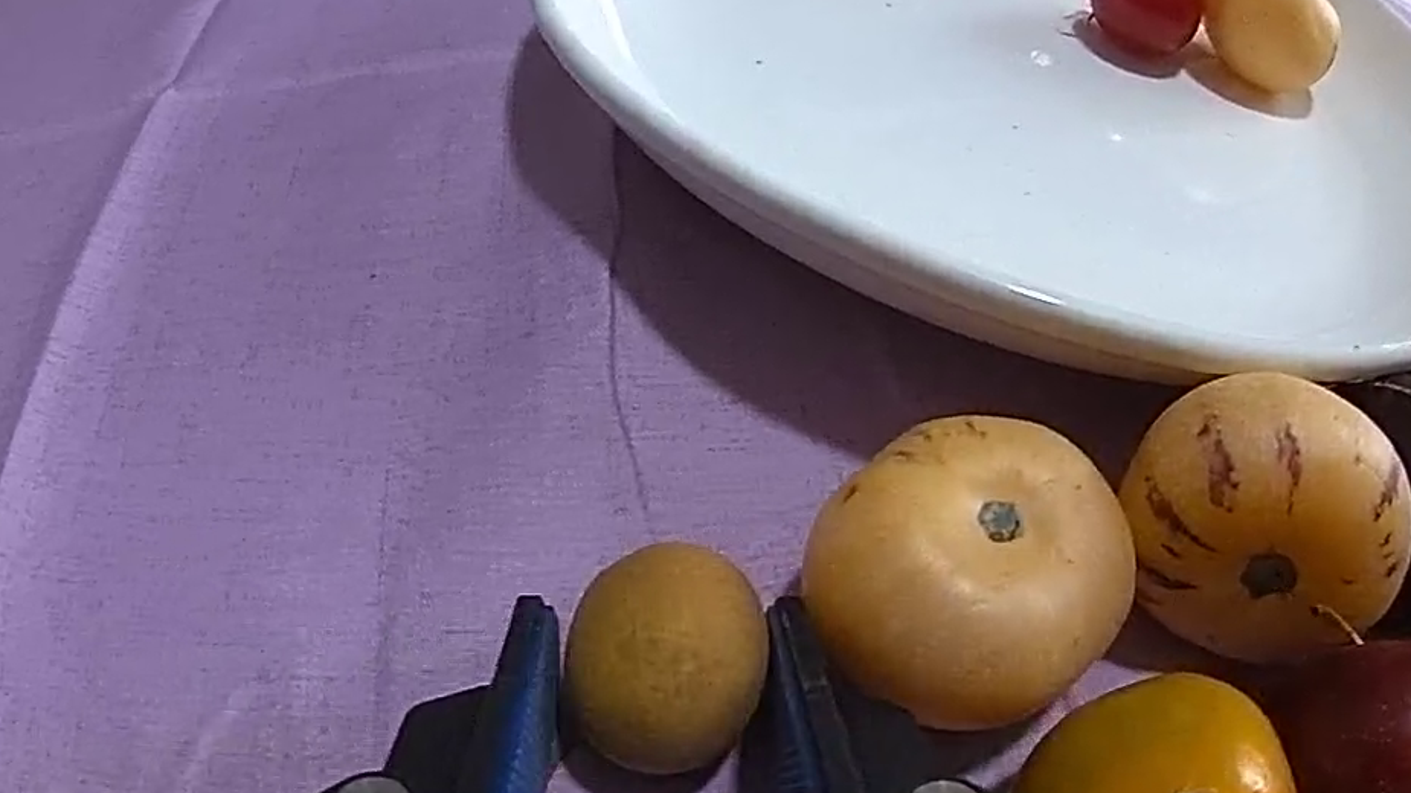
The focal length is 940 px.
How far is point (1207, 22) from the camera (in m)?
0.213
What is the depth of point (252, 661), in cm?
12.9
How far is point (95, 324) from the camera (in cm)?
17.6
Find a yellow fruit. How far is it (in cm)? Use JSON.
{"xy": [1170, 763], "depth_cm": 8.5}
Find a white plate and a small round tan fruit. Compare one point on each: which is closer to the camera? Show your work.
White plate: pixel (916, 116), depth ≈ 20.4 cm
Small round tan fruit: pixel (670, 632), depth ≈ 10.8 cm
Depths: 10.8 < 20.4
Closer to the camera: small round tan fruit
